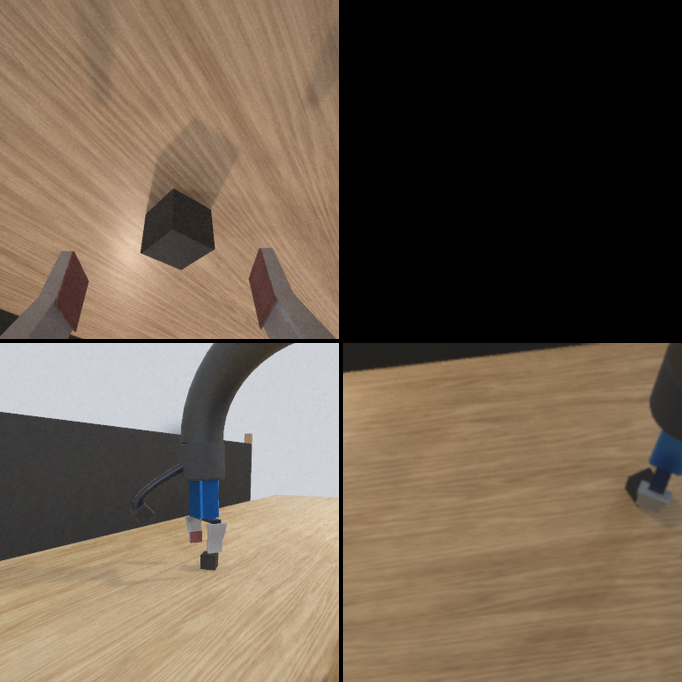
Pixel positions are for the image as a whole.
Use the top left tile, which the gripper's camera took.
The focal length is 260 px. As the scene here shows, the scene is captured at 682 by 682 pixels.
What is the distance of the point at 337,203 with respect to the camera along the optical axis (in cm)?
13.3

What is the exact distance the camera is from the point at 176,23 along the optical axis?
0.085 meters

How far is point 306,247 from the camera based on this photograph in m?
0.160

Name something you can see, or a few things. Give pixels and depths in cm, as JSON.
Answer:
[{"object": "cube", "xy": [177, 231], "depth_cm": 11.2}]

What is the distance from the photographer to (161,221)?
123 millimetres

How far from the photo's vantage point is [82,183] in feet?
0.431

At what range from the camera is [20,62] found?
9.5cm

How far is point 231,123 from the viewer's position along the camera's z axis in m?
0.106

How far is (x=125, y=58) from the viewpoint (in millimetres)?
92
